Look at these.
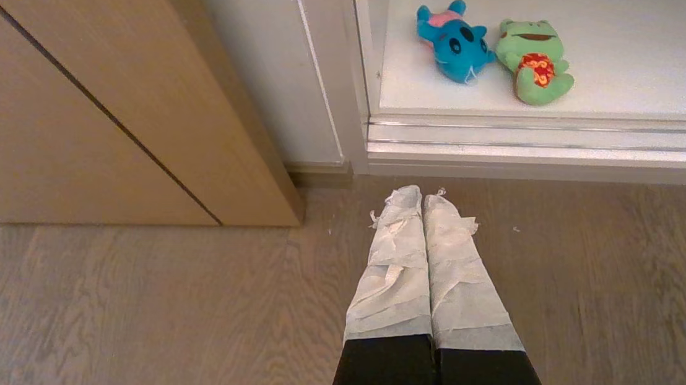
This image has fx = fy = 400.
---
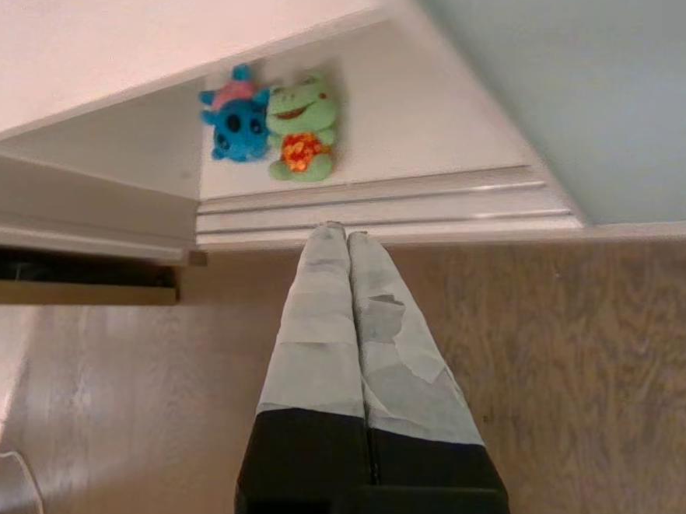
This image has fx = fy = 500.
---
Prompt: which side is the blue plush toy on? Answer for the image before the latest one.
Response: right

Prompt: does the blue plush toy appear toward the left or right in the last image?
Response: left

